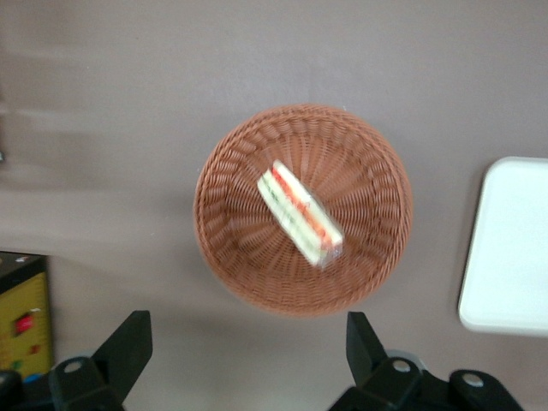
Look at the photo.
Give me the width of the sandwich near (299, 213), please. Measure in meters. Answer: 0.051
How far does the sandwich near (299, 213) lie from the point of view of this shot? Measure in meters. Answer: 0.402
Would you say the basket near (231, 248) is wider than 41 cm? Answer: No.
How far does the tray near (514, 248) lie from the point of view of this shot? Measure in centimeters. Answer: 49.7
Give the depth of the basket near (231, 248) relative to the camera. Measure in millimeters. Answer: 491
